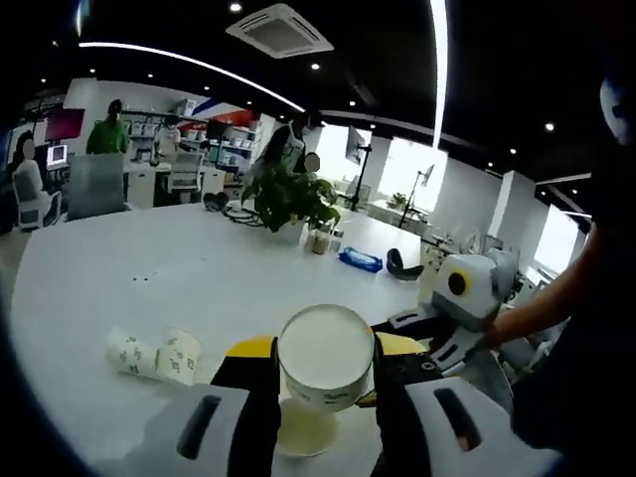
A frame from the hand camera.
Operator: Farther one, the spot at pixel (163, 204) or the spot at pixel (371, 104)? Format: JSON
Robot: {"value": "spot at pixel (371, 104)"}
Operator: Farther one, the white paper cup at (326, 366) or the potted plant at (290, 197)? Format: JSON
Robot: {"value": "potted plant"}
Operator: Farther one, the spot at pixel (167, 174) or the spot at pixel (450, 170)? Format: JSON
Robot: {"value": "spot at pixel (450, 170)"}
